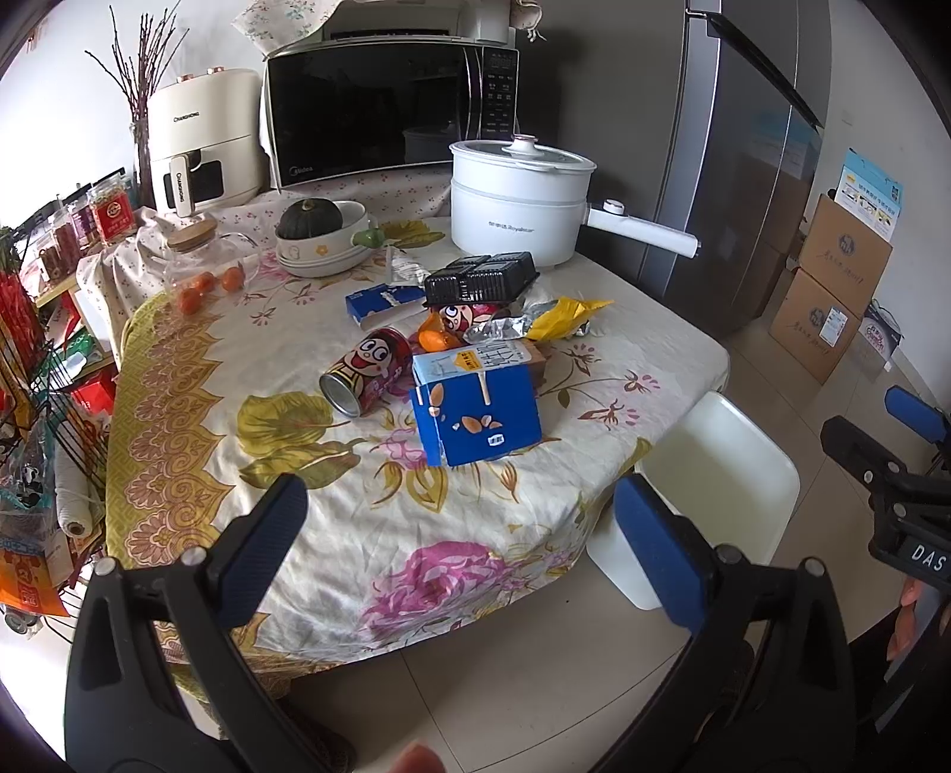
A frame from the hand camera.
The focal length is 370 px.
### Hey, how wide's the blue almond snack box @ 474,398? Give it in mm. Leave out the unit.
101

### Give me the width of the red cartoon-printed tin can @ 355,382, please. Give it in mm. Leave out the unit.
49

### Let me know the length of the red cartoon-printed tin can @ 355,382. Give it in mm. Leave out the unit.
95

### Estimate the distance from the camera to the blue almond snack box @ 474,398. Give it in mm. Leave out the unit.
295

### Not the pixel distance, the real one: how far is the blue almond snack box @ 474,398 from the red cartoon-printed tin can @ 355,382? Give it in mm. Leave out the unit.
103

